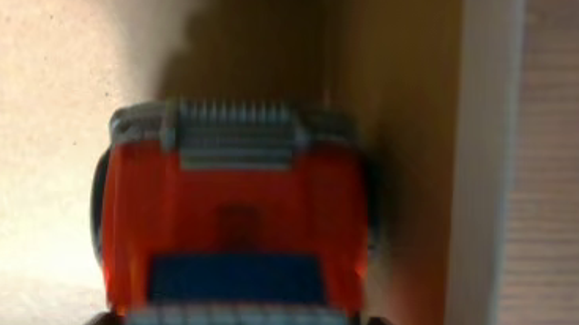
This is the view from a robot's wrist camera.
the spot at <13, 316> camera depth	18 cm.
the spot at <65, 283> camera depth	18 cm.
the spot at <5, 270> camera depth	17 cm.
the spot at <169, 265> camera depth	9 cm.
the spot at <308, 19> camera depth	17 cm.
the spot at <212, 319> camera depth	8 cm.
